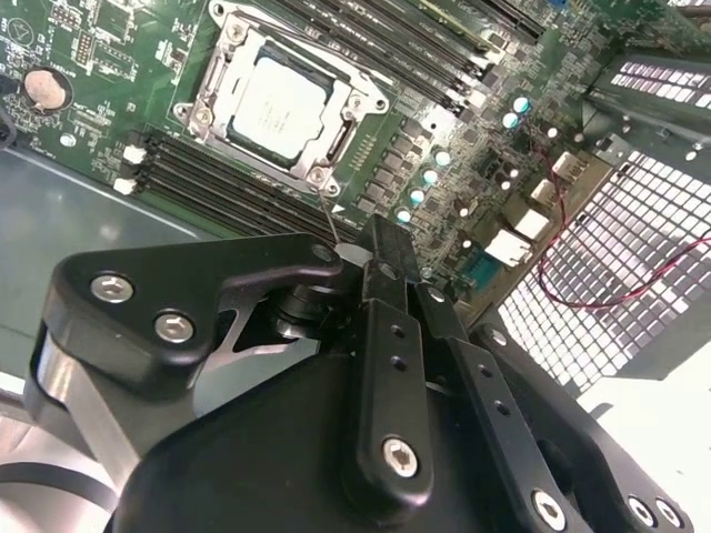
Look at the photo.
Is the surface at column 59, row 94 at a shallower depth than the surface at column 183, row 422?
No.
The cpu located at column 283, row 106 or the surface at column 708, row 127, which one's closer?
The surface at column 708, row 127.
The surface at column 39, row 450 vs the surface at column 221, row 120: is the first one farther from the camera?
Yes.
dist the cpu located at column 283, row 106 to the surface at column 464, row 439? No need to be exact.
0.20 m.
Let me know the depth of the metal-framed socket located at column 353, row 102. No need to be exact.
0.24 m.
